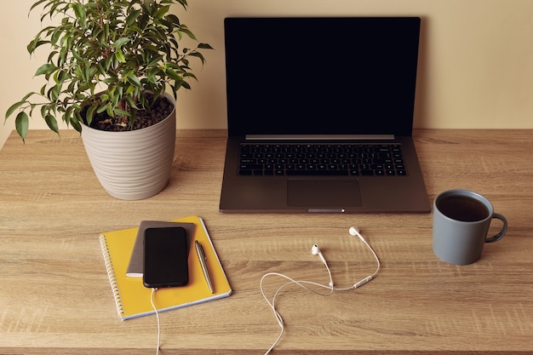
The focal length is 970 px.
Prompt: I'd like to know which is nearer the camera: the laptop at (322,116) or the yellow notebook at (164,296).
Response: The yellow notebook

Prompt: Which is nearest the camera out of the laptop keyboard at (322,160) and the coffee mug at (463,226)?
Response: The coffee mug

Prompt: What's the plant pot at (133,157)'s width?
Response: 0.14 m

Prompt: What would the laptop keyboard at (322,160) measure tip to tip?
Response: 0.29 m

